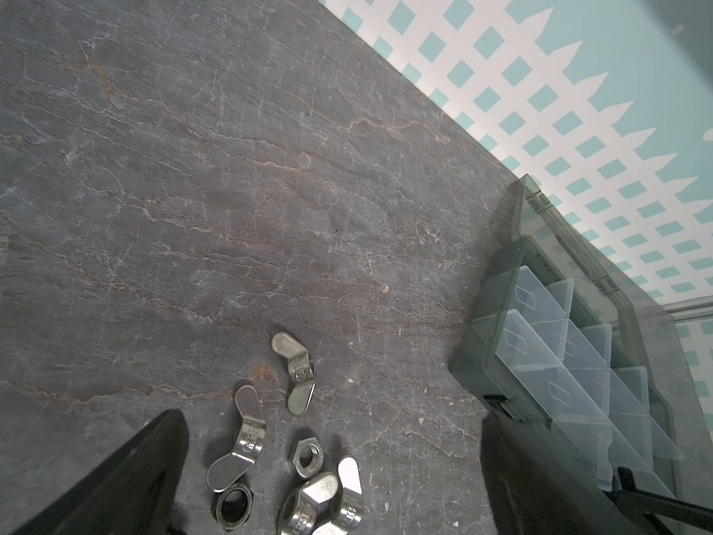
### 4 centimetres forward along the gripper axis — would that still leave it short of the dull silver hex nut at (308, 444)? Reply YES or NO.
YES.

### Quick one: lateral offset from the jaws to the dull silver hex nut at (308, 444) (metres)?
Left 0.014 metres.

